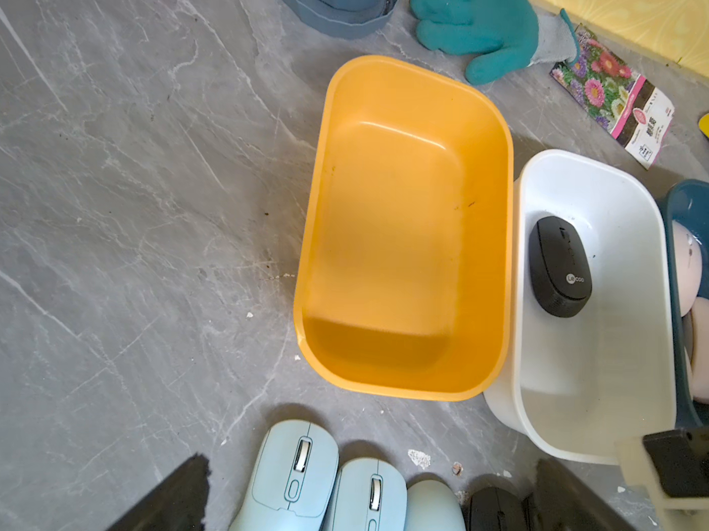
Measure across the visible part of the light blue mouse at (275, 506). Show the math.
Actual size ≈ 5.4 cm
Edge pixels: (244, 495), (320, 524)
Size in pixels = √((320 − 244)² + (524 − 495)²) = 81 px
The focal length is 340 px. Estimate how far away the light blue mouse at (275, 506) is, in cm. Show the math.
Distance from the camera = focal length × actual size ÷ size in pixels = 340 × 5.4 ÷ 81 = 22.7 cm
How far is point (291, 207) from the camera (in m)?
0.297
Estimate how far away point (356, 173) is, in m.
0.315
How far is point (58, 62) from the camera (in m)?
0.266
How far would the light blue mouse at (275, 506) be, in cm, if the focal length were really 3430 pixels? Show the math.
Distance from the camera = focal length × actual size ÷ size in pixels = 3430 × 5.4 ÷ 81 = 228.7 cm
